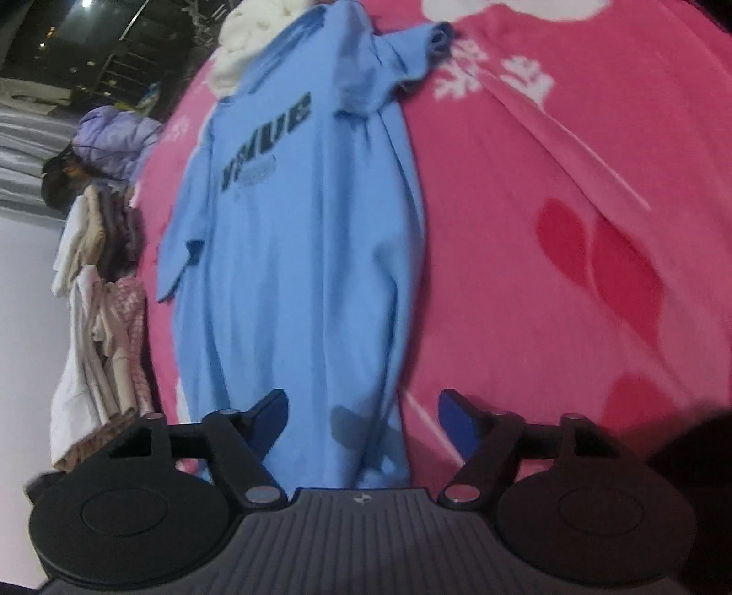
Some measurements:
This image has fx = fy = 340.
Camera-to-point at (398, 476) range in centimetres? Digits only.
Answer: 17.5
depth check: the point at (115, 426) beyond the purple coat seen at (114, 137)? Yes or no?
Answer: no
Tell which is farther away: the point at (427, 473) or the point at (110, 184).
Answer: point at (110, 184)
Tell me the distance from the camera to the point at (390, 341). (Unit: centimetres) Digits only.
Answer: 18.8
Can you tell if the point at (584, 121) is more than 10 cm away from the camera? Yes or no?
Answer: yes
